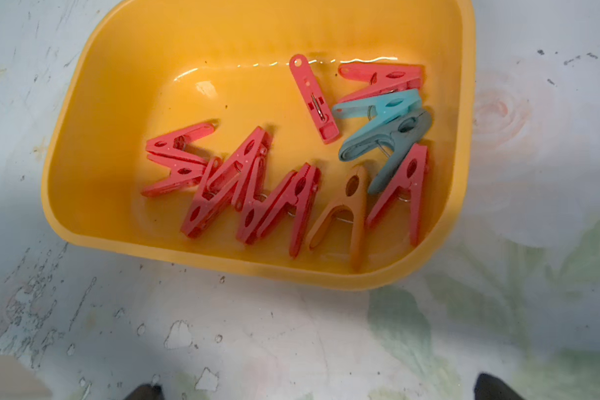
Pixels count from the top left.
The side of the image the shallow yellow-orange plastic storage box at [188, 52] must move toward to reach the orange clothespin at [350, 200] is the right.
Moving the slanted red clothespin at [409, 178] over to the shallow yellow-orange plastic storage box at [188, 52] requires a horizontal shift in the frame to the left.
For the shallow yellow-orange plastic storage box at [188, 52] versus the slanted red clothespin at [409, 178] in the camera frame, the vertical direction is up.
The answer for where the orange clothespin at [350, 200] is vertically in the image relative to the shallow yellow-orange plastic storage box at [188, 52] is down.
